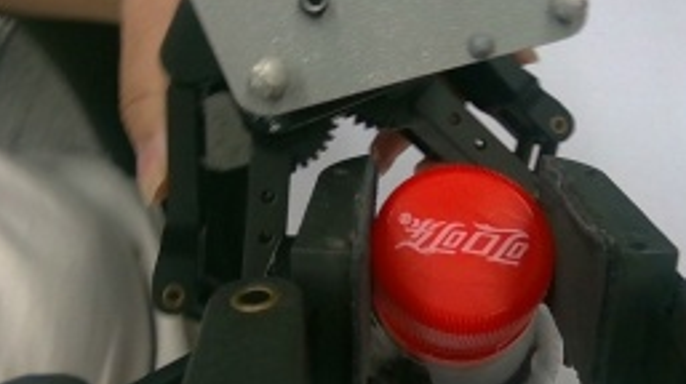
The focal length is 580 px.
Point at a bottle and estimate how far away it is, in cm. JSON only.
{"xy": [465, 353], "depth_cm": 9.0}
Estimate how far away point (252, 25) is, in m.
0.109
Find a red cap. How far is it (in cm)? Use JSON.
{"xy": [463, 254], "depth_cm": 8.8}
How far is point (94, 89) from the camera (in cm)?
45.3
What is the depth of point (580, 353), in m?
0.084
